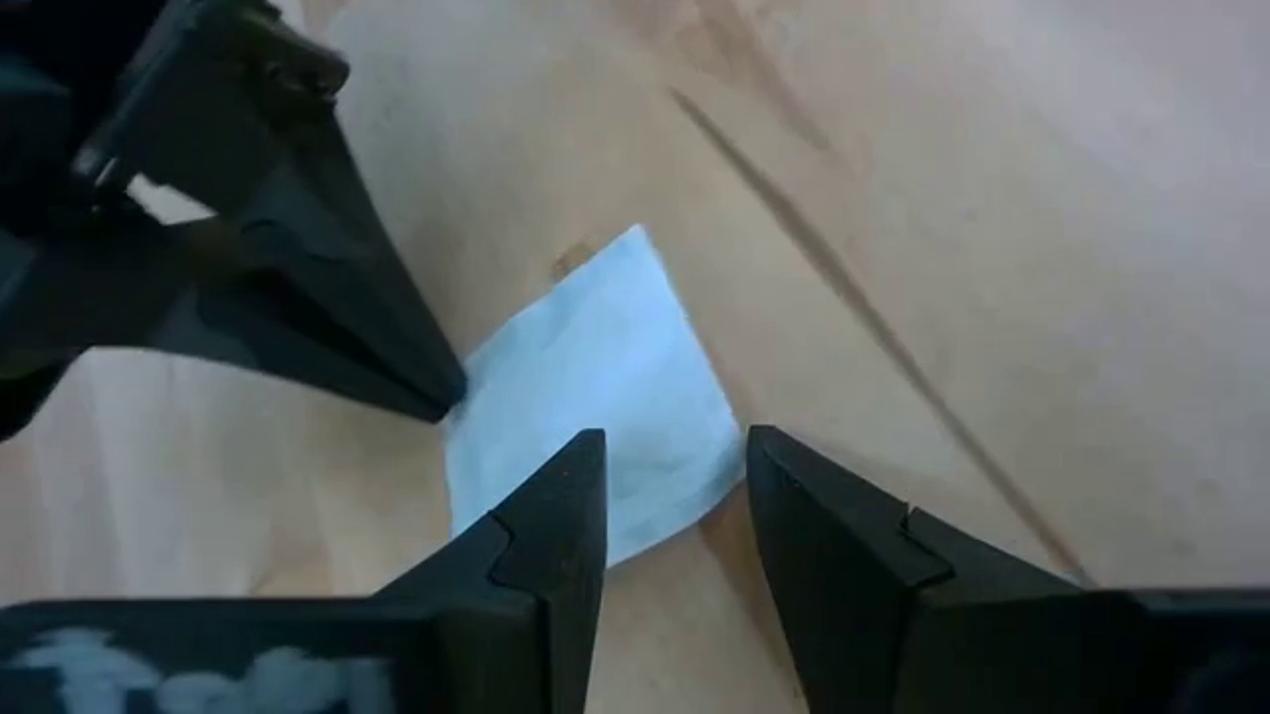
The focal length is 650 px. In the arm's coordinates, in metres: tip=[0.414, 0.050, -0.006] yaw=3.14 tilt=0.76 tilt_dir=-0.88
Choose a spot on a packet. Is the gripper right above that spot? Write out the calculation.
Packet: pixel (665, 467)
Going straight down, the gripper lands at: (698, 465)
Error right in the picture: about -0.006 m
Error up in the picture: about 0.000 m
Picture right, in the arm's axes = (cos(yaw), sin(yaw)) = (cos(3.14), sin(3.14)) = (-1.000, 0.002)
Picture up, in the arm's axes = (-sin(yaw), cos(yaw)) = (-0.002, -1.000)
Move = error right * picture right + error up * picture up = -0.006 * (-1.000, 0.002) + 0.000 * (-0.002, -1.000) = (0.006, 0.000) m
New position = tip + move = (0.414, 0.050) + (0.006, 0.000) = (0.420, 0.050) m
Distance to move = sqrt(0.006^2 + 0.000^2) = 0.006 m
Lined up (within 0.02 m)? 0.006 < 0.02, so yes
